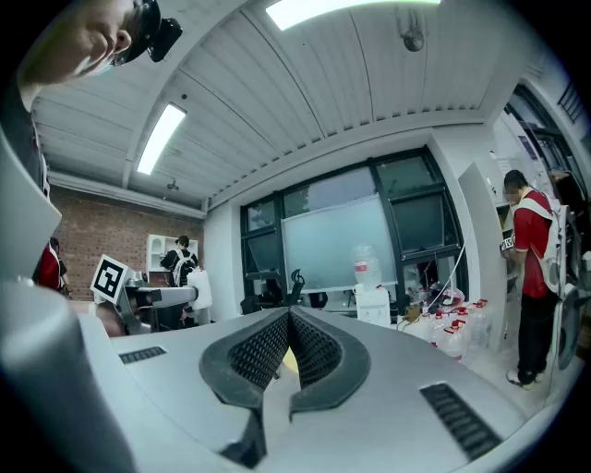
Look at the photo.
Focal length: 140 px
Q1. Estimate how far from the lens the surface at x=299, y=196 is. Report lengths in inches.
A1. 93.3 inches

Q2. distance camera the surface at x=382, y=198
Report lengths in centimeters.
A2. 166.3 centimeters

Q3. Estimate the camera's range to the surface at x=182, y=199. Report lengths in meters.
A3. 2.669 meters

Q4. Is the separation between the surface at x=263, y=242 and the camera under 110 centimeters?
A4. No

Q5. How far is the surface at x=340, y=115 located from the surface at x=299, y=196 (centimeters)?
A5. 137.7 centimeters

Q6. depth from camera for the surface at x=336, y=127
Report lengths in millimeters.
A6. 1582 millimeters

